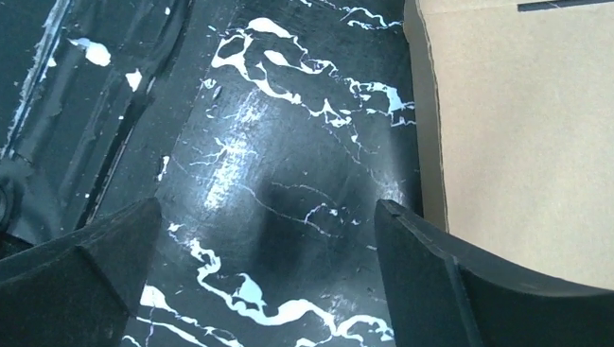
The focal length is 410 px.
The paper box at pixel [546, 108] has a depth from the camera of 23 cm.
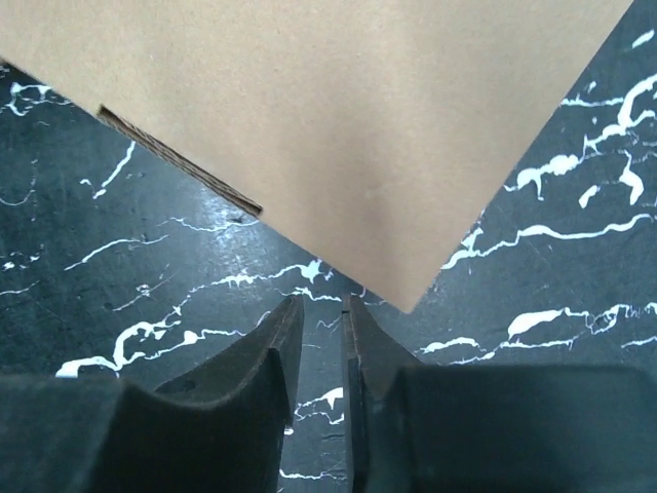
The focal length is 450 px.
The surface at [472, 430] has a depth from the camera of 3 cm.
